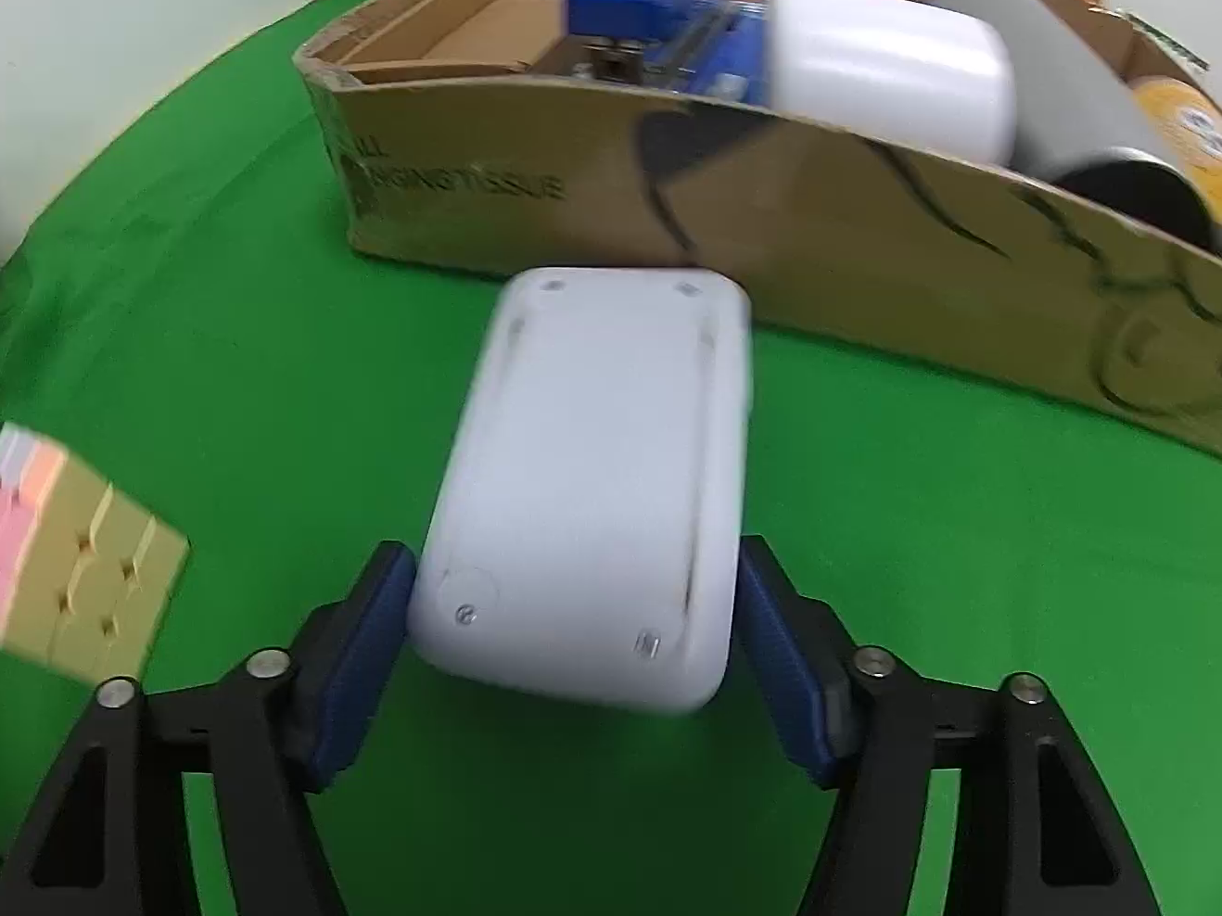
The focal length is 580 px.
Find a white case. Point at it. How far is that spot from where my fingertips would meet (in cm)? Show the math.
Where the fingertips would meet: at (580, 552), depth ≈ 12.9 cm
White case: at (591, 486), depth ≈ 10.7 cm
Forward = object depth - fingertip depth = 10.7 - 12.9 = -2.2 cm
Right of the fingertips ≈ 0.2 cm
Down from the fingertips ≈ -1.9 cm
Distance = √(forward² + right² + down²) = √((-2.2)² + 0.2² + (-1.9)²) = 2.9 cm
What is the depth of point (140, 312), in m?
0.215
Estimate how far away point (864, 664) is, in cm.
7.0
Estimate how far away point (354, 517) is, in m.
0.138
